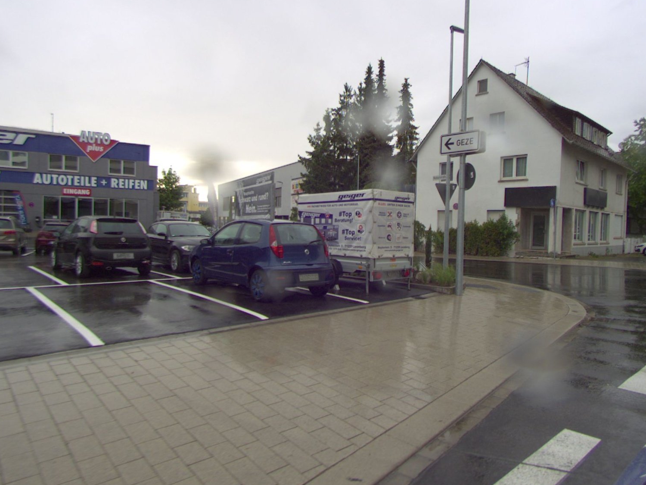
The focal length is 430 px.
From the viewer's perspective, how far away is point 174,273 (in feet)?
37.2

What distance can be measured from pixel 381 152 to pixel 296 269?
2968cm

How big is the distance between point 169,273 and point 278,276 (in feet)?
16.8

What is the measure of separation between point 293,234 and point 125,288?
3.53 m

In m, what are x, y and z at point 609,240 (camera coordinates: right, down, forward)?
(20.30, -0.16, 30.72)

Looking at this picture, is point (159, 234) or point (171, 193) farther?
point (171, 193)

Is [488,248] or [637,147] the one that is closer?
[488,248]

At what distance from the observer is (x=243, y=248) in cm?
806

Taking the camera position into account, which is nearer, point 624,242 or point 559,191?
point 559,191

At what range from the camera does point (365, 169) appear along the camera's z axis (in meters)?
36.3

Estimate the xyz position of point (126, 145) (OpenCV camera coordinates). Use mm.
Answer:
(-19306, -9231, 41568)

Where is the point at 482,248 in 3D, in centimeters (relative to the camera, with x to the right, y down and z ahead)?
(977, 35, 2638)

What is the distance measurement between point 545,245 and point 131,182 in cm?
3365

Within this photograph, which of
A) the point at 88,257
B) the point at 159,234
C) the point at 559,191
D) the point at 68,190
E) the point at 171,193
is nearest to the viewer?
the point at 88,257

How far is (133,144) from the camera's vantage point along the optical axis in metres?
41.9

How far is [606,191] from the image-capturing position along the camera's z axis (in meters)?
28.8

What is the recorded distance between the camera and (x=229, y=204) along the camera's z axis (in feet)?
49.1

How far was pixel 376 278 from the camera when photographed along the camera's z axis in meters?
8.96

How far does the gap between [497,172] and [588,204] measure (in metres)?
6.05

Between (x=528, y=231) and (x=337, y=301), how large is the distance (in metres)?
21.9

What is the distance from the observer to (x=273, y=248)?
755cm

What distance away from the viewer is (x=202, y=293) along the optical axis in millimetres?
8108

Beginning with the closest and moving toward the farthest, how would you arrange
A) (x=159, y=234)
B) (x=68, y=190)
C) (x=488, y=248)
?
1. (x=159, y=234)
2. (x=488, y=248)
3. (x=68, y=190)
